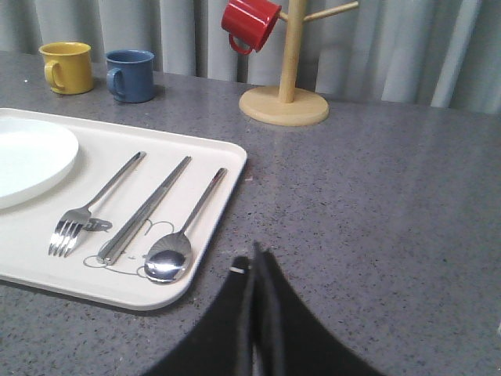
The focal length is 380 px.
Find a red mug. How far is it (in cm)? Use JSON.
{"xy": [249, 19], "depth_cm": 55.7}
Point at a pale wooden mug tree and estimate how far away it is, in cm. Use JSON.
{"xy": [286, 105], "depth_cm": 62.4}
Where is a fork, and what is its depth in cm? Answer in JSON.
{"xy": [73, 219], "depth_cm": 35.7}
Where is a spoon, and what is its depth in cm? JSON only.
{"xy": [169, 256], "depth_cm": 32.4}
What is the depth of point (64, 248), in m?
0.339
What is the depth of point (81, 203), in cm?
39.6
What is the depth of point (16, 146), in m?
0.479
